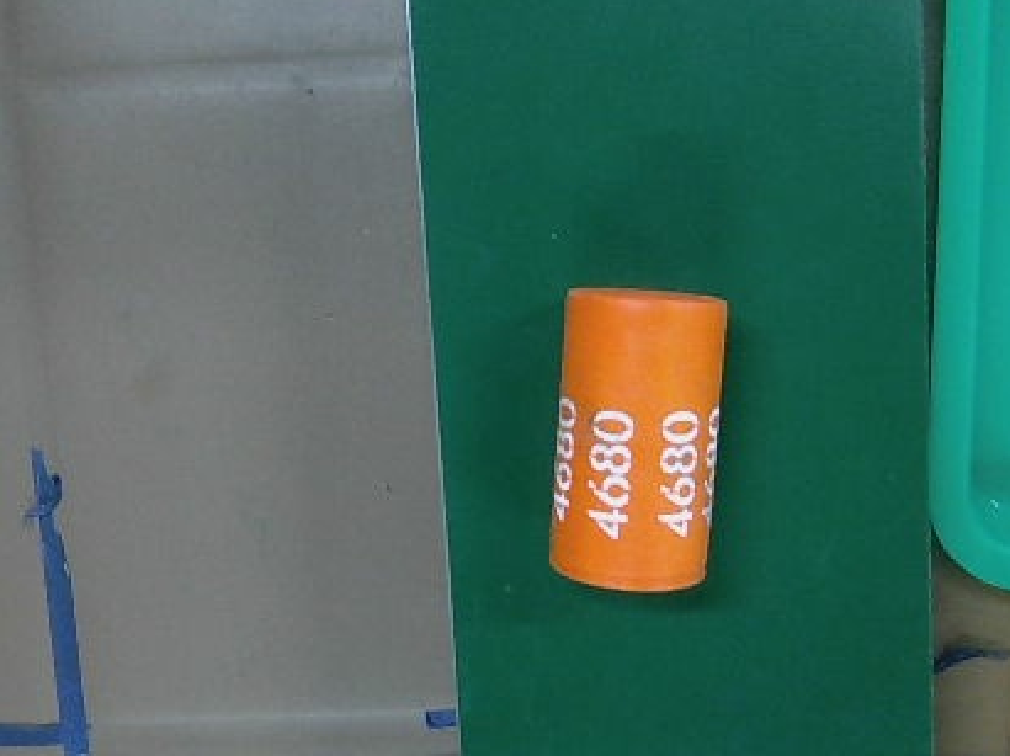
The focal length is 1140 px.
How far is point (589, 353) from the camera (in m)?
0.324
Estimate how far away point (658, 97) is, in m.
0.332
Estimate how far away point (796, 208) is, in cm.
33.6
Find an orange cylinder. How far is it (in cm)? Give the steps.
Position in the image: (644, 350)
Edge pixels: (625, 590), (647, 291)
Apparent size = √((647 - 625)² + (590 - 291)²) = 300 px
Actual size ≈ 8.7 cm
Depth = focal length · actual size / apparent size = 1140 · 8.7 / 300 = 33.1 cm
